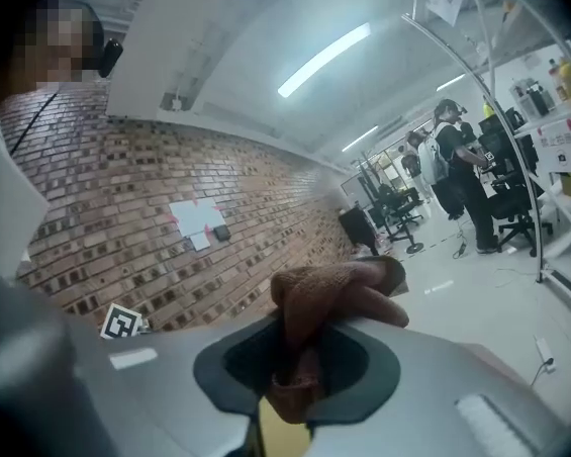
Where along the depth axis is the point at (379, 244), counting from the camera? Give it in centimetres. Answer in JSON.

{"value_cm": 219.8}

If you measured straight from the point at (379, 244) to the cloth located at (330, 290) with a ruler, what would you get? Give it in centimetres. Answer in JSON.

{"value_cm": 260.0}

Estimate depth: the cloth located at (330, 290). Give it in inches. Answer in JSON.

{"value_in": 3.2}

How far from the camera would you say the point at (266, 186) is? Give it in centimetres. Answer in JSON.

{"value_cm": 152.2}

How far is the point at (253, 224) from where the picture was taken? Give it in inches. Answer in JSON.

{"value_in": 45.7}

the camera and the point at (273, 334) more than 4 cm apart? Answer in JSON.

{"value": true}

